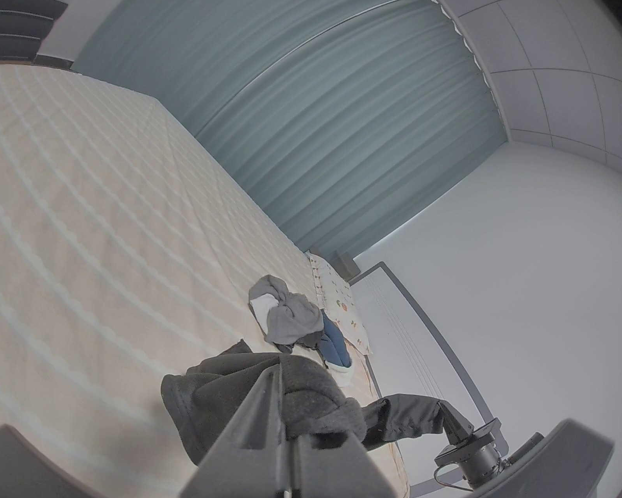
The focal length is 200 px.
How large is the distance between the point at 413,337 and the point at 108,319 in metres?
1.26

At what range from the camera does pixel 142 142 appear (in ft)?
1.66

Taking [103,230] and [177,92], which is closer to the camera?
[103,230]

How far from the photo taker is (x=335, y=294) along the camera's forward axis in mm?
1092

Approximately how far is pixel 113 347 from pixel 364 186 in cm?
178.4

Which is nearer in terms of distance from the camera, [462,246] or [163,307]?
[163,307]

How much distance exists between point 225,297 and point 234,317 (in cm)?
5.4

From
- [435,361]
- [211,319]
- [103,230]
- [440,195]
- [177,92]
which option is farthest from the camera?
[440,195]

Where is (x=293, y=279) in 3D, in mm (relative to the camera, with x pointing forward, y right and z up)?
(956, -82, -144)

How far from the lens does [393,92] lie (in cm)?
135.1

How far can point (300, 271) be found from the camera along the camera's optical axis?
1.14 metres

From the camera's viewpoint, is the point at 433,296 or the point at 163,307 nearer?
the point at 163,307

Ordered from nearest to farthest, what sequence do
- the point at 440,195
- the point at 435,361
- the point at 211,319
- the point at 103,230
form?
the point at 103,230
the point at 211,319
the point at 435,361
the point at 440,195

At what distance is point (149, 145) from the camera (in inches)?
21.36

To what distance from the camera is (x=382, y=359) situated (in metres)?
1.03

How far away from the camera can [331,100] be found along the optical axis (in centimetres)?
133.9

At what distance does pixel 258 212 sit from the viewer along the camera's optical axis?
1.18m

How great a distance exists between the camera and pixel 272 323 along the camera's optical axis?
0.48 meters

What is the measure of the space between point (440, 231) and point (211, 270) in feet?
5.46

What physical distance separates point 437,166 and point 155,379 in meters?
2.23

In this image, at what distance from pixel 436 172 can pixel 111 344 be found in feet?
7.38

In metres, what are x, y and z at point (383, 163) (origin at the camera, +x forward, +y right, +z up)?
(1.605, 0.605, 0.706)

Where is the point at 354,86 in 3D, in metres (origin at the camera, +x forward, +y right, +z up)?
(1.306, 0.352, 1.223)
